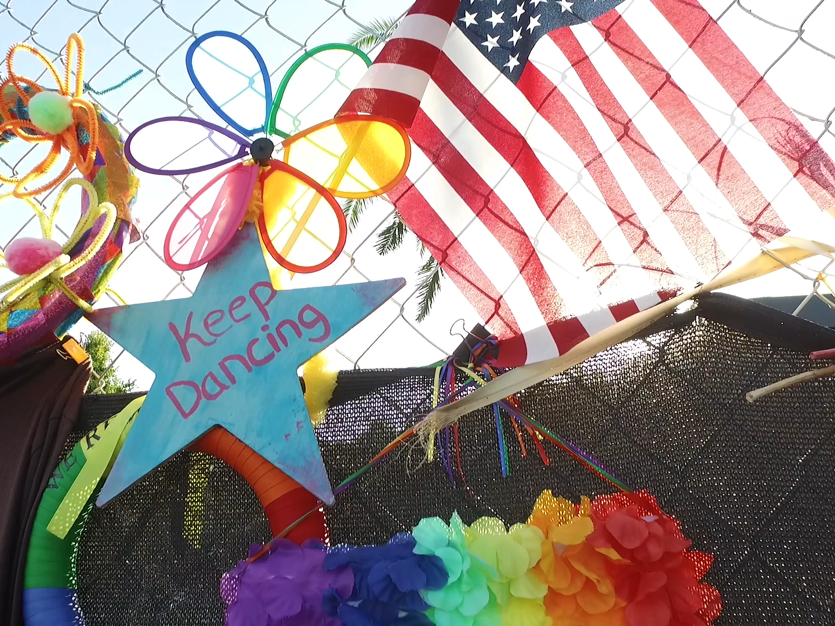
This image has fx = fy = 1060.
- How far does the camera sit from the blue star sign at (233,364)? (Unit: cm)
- about 78.6 centimetres
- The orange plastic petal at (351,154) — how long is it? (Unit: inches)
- about 3.6 inches
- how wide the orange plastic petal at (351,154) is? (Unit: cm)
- about 6.1 centimetres
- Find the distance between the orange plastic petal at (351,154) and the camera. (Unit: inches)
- about 31.0 inches
